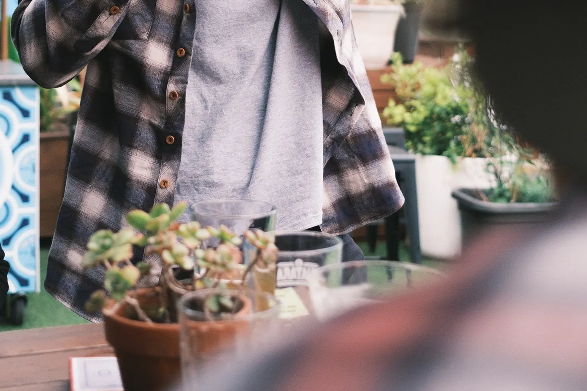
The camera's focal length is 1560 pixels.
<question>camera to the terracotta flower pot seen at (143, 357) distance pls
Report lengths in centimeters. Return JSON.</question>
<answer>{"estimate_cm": 150.4}</answer>
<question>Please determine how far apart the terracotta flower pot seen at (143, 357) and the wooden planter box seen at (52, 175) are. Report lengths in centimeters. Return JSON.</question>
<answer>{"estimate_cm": 279.7}</answer>
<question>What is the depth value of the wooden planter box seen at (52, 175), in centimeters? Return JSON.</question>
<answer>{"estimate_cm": 424.6}</answer>
